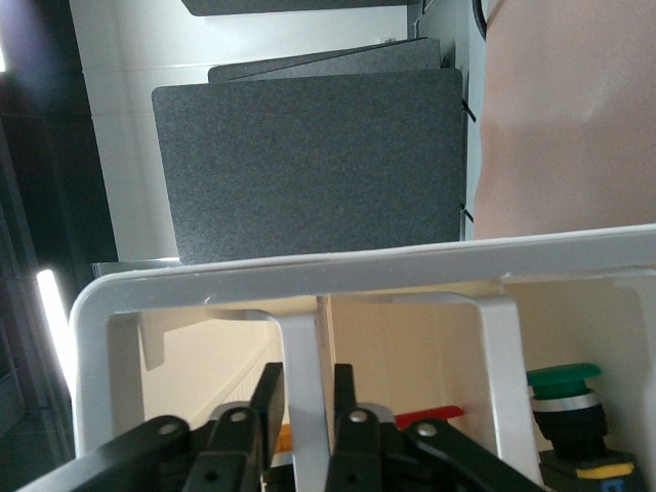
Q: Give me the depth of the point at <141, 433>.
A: 4.2 inches
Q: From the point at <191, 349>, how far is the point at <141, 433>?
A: 3.4 inches
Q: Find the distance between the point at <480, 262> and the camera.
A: 5.0 inches
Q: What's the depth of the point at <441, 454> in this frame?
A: 3.9 inches
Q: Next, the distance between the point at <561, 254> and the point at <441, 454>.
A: 2.9 inches
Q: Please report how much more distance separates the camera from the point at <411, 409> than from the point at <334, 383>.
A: 2.2 inches
